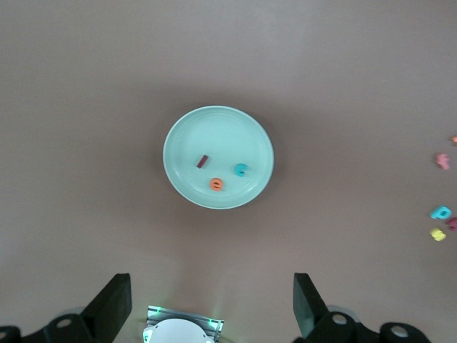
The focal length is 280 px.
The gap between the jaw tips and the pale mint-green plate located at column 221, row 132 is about thirty-six centimetres.
